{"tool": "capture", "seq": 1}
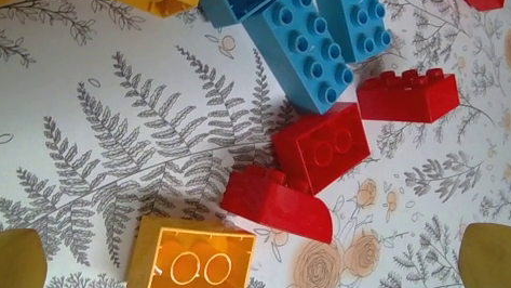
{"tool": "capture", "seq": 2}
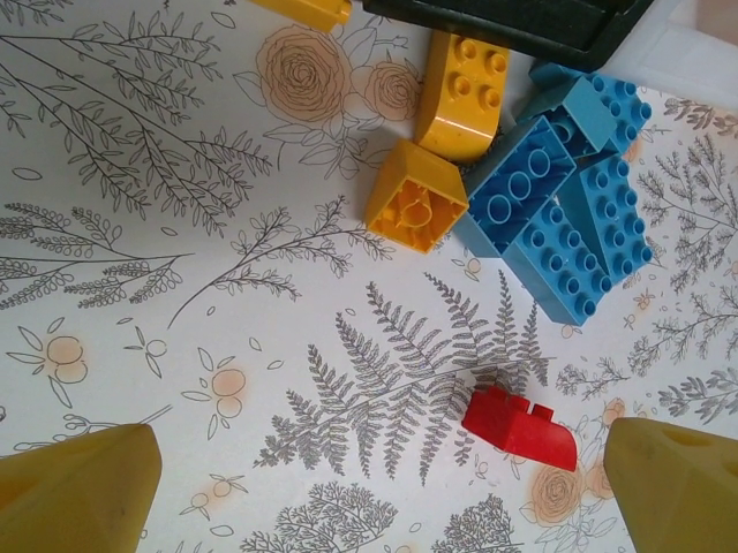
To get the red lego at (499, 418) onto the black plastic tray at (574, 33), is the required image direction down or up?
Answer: Up
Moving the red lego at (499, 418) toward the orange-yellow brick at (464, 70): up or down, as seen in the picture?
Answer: Up
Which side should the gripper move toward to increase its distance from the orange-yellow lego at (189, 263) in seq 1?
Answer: Right
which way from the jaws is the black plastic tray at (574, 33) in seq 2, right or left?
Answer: Right
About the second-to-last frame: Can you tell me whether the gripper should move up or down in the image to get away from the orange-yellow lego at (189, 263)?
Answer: Up
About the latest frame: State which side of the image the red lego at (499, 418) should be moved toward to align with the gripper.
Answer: Left
